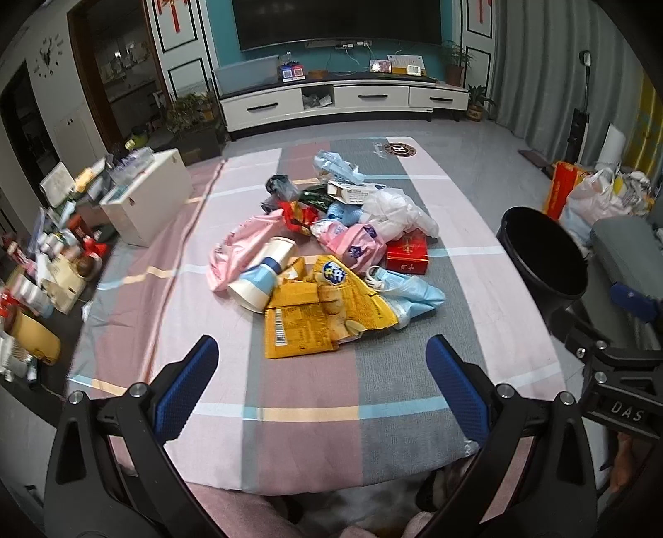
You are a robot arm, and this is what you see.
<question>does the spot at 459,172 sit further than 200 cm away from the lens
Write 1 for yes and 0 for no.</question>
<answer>0</answer>
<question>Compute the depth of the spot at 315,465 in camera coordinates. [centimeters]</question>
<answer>approximately 19.3 cm</answer>
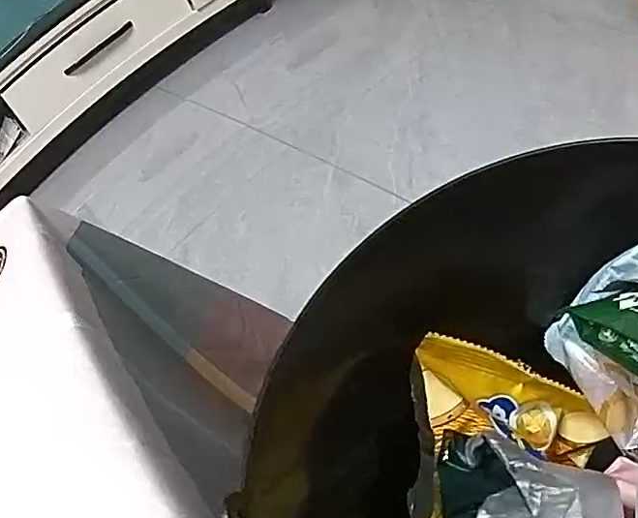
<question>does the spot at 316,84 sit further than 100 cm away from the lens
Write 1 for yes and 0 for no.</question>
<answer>1</answer>
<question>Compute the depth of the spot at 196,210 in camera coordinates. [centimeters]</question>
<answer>approximately 115.7 cm</answer>
